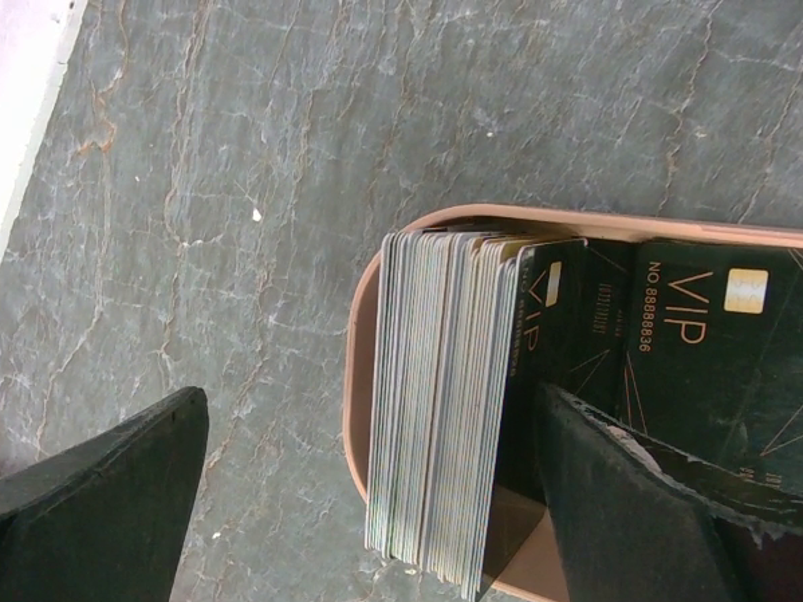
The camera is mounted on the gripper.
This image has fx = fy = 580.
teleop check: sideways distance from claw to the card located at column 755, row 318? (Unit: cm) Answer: Right by 9.9 cm.
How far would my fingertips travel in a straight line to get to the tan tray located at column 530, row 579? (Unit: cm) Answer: Approximately 6.7 cm.
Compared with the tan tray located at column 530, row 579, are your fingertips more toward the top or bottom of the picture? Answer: Top.
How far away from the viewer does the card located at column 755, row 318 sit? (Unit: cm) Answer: Approximately 14.6 cm.
